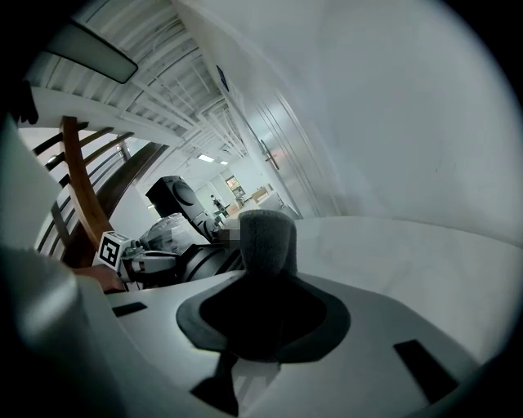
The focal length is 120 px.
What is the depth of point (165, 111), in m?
1.182
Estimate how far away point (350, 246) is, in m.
0.138
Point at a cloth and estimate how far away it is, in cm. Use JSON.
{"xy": [267, 233], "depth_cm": 9.0}
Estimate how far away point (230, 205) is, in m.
4.535
